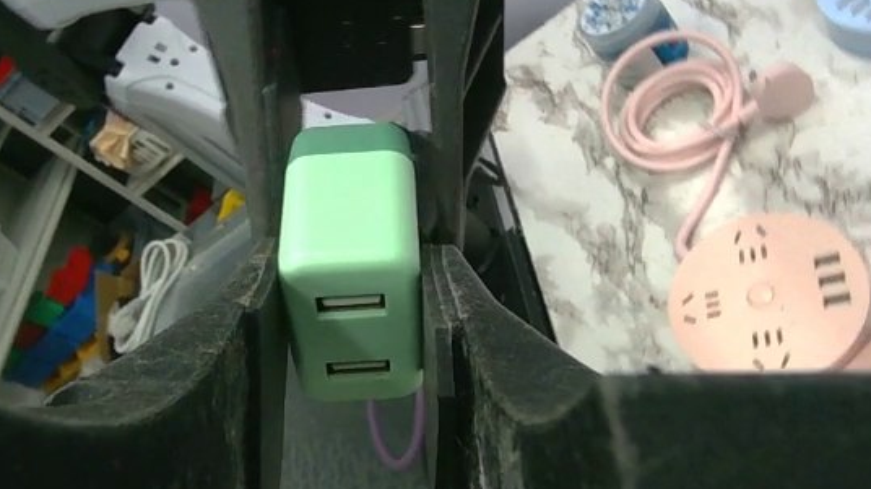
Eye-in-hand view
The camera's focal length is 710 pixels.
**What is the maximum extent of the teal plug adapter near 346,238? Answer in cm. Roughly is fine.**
5

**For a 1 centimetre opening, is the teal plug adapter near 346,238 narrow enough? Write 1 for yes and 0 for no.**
0

